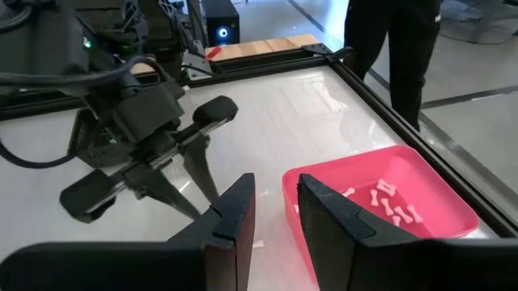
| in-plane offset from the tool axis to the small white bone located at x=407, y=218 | right: 18.1 centimeters; down: 15.2 centimeters |
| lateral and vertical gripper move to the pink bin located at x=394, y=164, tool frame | right: 17.9 centimeters; down: 9.9 centimeters |
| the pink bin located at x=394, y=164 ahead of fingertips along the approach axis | 23.7 centimeters |
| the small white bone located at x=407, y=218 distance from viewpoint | 33.6 centimeters |
